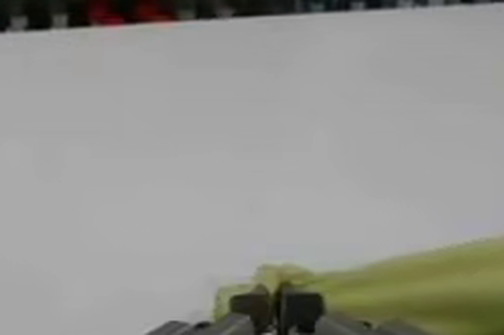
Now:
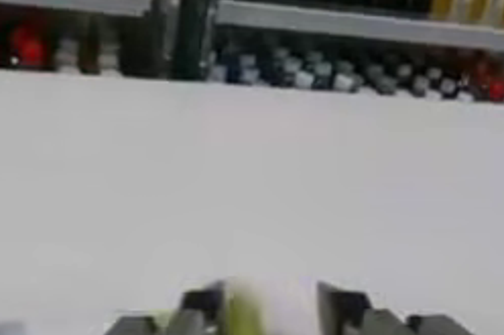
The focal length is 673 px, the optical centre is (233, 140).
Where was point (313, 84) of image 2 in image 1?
hidden
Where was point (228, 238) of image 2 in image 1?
out of view
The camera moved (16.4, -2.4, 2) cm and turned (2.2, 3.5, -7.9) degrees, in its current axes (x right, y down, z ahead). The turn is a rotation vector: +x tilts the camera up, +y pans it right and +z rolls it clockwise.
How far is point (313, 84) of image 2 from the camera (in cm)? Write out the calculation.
In image 1: hidden, so can't triangulate
Depth ≈ 126.1 cm
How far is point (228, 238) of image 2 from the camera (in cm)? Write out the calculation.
In image 1: out of view, so can't triangulate
Depth ≈ 40.8 cm
